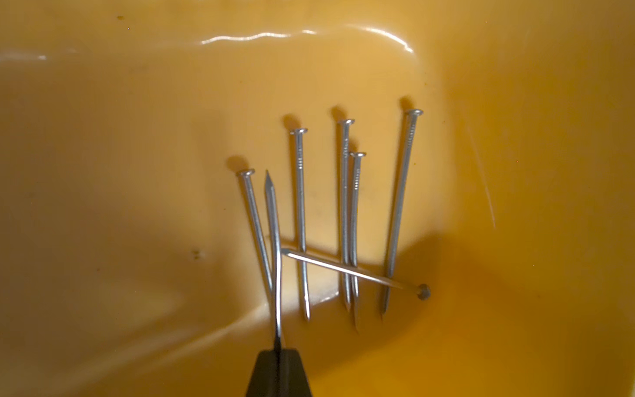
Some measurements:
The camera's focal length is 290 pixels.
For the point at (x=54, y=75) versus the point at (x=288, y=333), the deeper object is the point at (x=288, y=333).
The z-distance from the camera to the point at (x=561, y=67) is 9.3 cm.
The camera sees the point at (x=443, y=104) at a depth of 12.6 cm.
